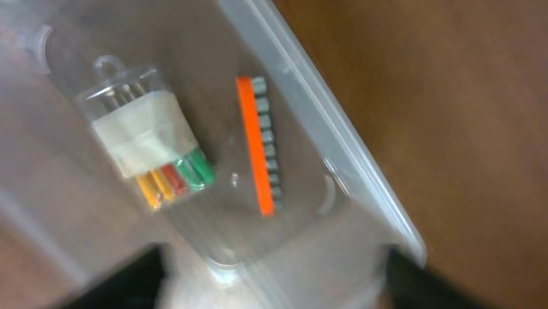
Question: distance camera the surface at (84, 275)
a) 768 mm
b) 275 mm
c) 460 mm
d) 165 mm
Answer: b

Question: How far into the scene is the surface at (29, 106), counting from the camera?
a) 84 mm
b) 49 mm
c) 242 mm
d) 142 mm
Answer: c

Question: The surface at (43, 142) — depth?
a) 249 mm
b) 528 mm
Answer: a

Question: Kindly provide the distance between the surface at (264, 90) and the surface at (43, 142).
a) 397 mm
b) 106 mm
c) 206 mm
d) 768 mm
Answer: c

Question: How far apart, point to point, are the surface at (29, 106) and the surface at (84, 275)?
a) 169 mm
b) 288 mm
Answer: a

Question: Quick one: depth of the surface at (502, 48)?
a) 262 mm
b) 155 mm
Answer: a

